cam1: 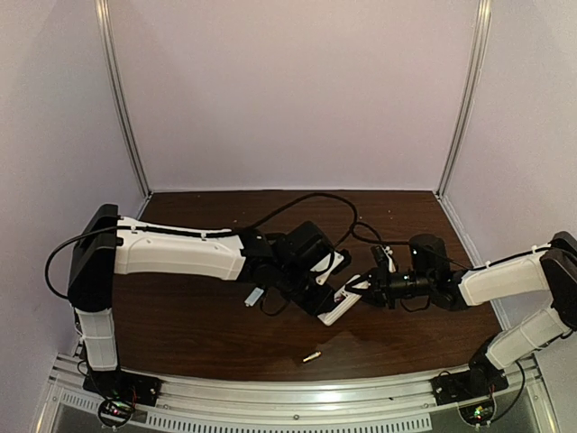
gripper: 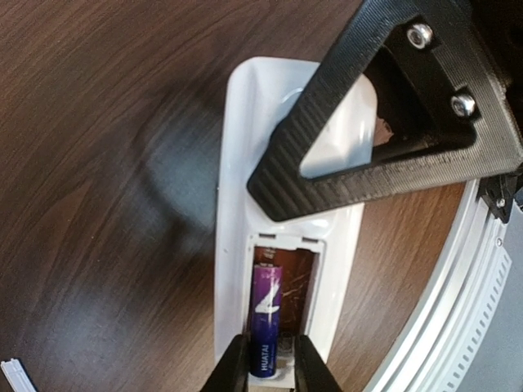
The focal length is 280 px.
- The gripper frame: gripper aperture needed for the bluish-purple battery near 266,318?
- 0.4in
